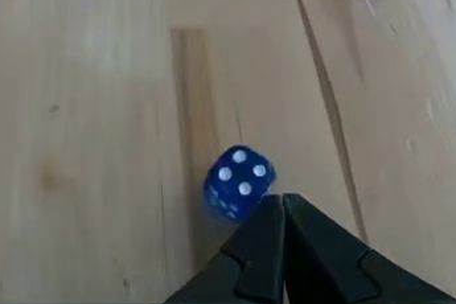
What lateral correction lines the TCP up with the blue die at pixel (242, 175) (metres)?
0.012 metres to the left
